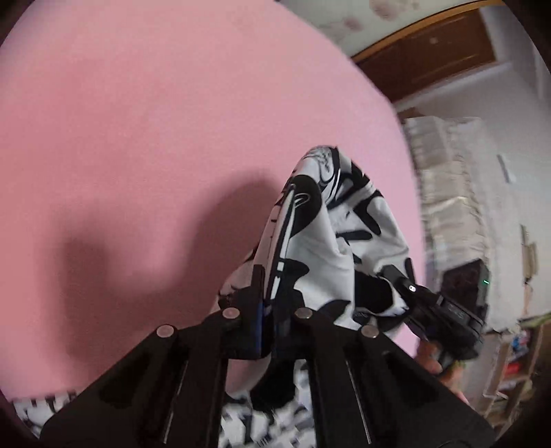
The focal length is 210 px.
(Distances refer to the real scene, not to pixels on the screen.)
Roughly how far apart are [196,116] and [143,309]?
232 millimetres

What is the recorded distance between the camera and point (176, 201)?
20.3 cm

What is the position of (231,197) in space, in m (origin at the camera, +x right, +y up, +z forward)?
(-0.046, 0.026, 0.244)

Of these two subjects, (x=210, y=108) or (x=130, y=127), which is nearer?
(x=130, y=127)

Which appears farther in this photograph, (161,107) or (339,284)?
(161,107)

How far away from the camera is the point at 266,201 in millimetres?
272

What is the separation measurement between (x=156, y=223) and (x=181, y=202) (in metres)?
0.035

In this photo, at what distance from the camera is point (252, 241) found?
24.8 cm

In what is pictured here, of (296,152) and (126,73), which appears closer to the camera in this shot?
(126,73)

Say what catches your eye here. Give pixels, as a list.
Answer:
- low shelf (516,362)

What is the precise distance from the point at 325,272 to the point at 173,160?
191 millimetres

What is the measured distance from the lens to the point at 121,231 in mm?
162

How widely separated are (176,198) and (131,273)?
0.090 meters

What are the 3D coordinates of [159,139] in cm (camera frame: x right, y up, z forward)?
(-12.6, 9.0, 20.2)

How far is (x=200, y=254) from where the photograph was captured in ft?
0.682

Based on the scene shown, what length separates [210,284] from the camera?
20.7cm

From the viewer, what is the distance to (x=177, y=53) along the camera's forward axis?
232mm

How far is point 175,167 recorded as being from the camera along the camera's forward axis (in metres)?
0.209
